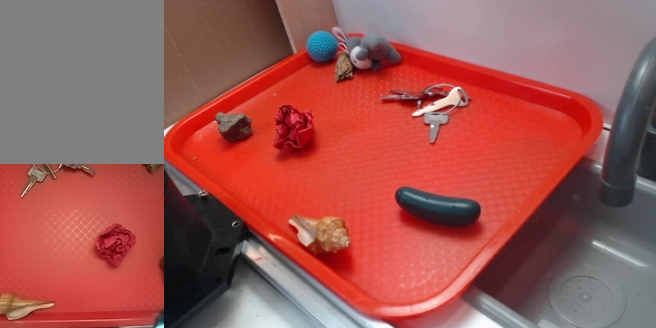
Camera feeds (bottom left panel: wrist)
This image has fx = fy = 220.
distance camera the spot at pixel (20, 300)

272 millimetres

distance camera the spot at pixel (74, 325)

266 millimetres

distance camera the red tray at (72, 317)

272 millimetres

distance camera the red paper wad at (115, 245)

269 millimetres

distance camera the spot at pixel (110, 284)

289 millimetres

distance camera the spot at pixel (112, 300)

286 millimetres

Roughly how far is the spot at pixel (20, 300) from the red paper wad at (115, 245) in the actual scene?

139 millimetres

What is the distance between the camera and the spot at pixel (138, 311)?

282 millimetres

